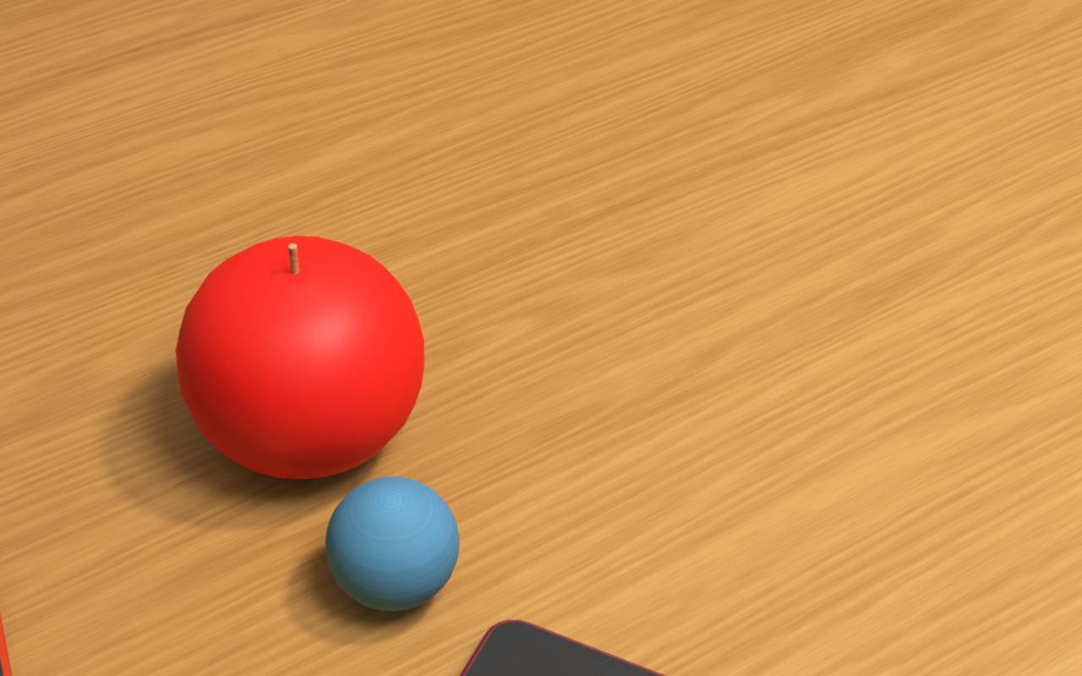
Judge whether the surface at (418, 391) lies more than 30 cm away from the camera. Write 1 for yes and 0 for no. 1
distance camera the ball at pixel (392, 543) 53.4 cm
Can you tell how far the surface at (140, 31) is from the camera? 77.7 cm
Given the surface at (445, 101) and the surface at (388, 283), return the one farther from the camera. the surface at (445, 101)
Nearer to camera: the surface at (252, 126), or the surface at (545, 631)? the surface at (545, 631)
